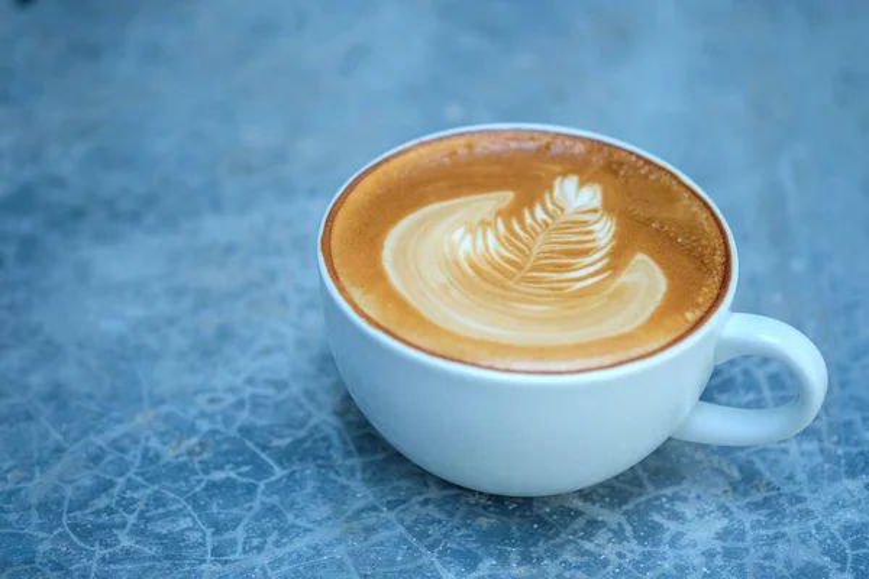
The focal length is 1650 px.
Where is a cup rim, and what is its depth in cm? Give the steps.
Pixel: (532, 374)
Endpoints: (317, 261), (735, 287)
Size in pixels = sqrt((735 - 317)**2 + (287 - 261)**2) = 419 px
True size ~ 9.5 cm
Depth = focal length * true size / size in pixels = 1650 * 9.5 / 419 = 37.4 cm
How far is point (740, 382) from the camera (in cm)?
45.6
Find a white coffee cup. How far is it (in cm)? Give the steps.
Pixel: (562, 406)
Endpoints: (354, 397), (823, 388)
Size in pixels = sqrt((823 - 354)**2 + (397 - 388)**2) = 469 px
True size ~ 11.0 cm
Depth = focal length * true size / size in pixels = 1650 * 11.0 / 469 = 38.7 cm
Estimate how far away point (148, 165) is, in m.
0.548
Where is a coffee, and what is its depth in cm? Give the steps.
Pixel: (526, 251)
Endpoints: (323, 236), (726, 265)
Size in pixels = sqrt((726 - 323)**2 + (265 - 236)**2) = 404 px
True size ~ 10.2 cm
Depth = focal length * true size / size in pixels = 1650 * 10.2 / 404 = 41.7 cm
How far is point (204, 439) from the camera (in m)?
0.432
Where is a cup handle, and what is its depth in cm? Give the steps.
Pixel: (765, 419)
Endpoints: (716, 443), (801, 333)
Size in pixels = sqrt((801 - 716)**2 + (443 - 333)**2) = 139 px
True size ~ 3.3 cm
Depth = focal length * true size / size in pixels = 1650 * 3.3 / 139 = 39.2 cm
